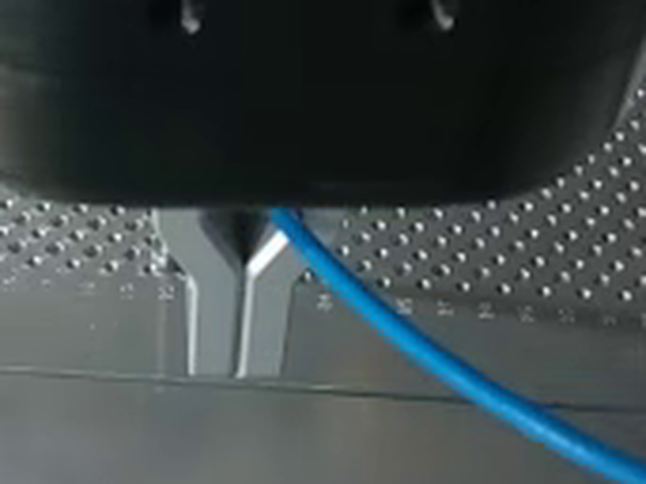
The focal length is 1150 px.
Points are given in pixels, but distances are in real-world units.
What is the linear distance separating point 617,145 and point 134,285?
0.972ft

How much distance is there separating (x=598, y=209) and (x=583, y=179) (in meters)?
0.024

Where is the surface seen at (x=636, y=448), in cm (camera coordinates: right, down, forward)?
(14.1, 9.4, 54.8)

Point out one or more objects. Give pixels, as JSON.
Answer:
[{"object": "blue cable", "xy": [564, 448]}]

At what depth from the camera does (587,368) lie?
576 mm

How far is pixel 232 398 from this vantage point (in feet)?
1.752

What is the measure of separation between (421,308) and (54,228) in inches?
7.62

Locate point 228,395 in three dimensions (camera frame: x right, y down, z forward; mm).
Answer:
(-44, 72, 536)

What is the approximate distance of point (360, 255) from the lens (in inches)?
23.96

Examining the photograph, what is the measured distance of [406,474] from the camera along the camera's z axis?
20.44 inches

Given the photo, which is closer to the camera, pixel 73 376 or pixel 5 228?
pixel 73 376

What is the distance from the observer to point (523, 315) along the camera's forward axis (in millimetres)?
594

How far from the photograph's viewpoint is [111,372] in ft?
1.753

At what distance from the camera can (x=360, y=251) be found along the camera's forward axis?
0.610 metres

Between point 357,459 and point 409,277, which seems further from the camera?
point 409,277

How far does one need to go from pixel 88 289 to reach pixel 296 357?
4.33 inches

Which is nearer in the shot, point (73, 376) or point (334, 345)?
point (73, 376)

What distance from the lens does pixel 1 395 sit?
51.8 centimetres
